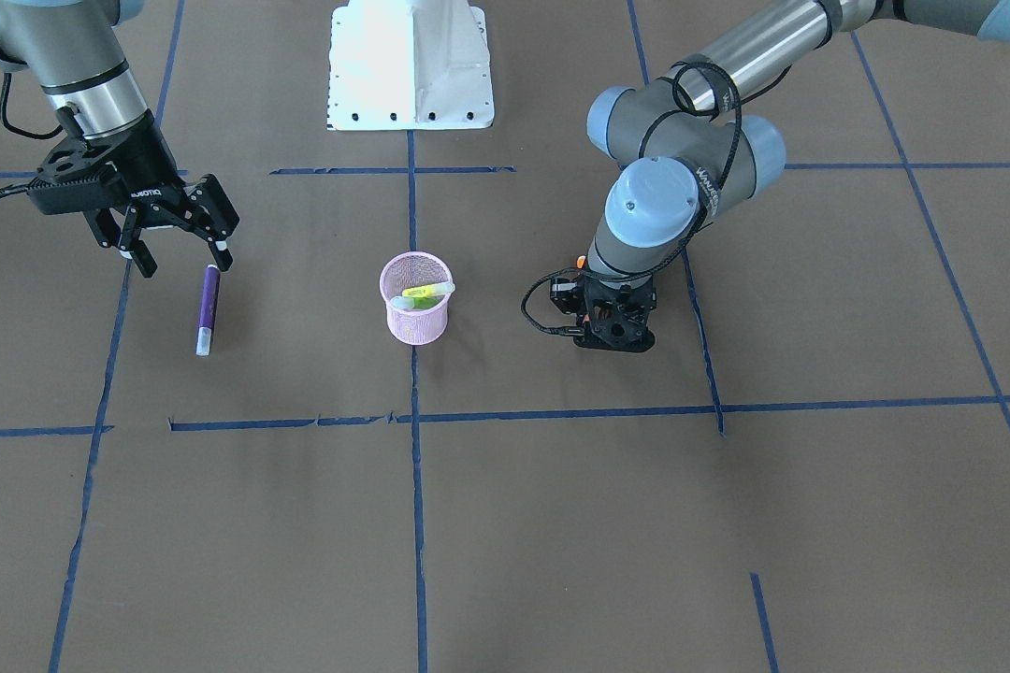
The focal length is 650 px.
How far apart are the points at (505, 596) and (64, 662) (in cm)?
49.0
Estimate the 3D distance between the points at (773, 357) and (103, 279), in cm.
93.2
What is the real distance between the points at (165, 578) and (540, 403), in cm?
49.7
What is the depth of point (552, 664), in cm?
72.4
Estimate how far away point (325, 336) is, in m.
0.879
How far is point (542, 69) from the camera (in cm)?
109.6
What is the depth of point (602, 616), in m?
0.750
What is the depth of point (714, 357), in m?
0.888
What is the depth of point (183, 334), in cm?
87.1
